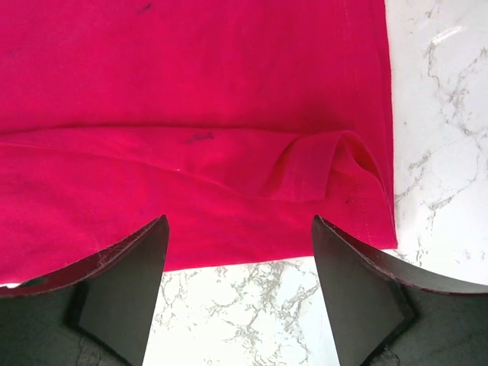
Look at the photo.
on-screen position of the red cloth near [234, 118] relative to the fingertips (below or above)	Above.
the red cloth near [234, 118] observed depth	21.2 cm.
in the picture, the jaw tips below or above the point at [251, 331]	Above.
